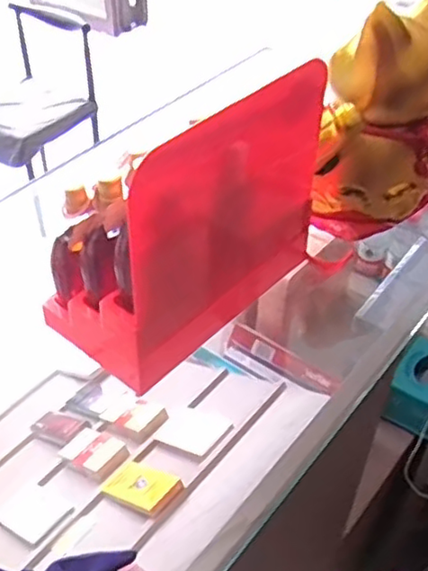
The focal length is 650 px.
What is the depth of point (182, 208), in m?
0.580
